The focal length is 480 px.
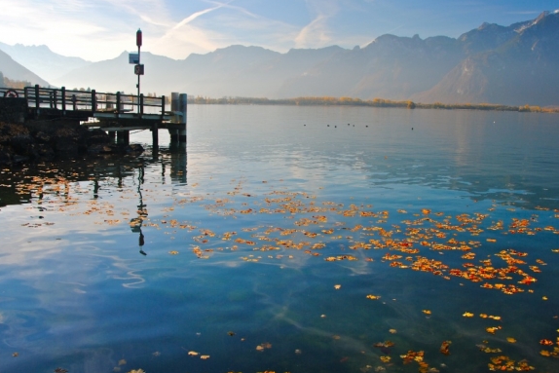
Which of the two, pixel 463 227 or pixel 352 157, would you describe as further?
pixel 352 157

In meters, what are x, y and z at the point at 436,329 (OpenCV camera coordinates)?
(3.26, 2.97, 10.03)

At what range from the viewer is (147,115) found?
4391 cm

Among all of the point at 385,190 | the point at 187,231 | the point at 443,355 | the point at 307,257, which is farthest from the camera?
the point at 385,190

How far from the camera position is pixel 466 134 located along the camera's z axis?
7544cm

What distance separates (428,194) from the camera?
24.9 metres

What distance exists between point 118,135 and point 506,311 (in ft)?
135

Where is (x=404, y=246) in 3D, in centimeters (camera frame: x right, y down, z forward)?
(399, 193, 1542)

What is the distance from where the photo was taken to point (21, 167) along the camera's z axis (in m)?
29.8

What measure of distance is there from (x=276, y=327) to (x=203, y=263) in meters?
4.27

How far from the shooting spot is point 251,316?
1041 cm

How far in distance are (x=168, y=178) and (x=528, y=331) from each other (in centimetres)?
2249

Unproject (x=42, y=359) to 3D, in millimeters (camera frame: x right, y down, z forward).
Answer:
(-4223, 3087, 8455)

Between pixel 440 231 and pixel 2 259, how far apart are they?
46.7 feet

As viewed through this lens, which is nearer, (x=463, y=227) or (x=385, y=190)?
(x=463, y=227)

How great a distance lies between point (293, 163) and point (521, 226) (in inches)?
811

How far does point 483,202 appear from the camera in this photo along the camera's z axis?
23.2m

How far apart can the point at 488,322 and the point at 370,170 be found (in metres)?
23.3

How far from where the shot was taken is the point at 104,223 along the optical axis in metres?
17.7

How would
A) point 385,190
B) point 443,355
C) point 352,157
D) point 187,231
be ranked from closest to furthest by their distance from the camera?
point 443,355
point 187,231
point 385,190
point 352,157

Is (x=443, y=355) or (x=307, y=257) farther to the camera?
(x=307, y=257)

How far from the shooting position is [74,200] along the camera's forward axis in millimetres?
21622

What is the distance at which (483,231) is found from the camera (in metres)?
17.6
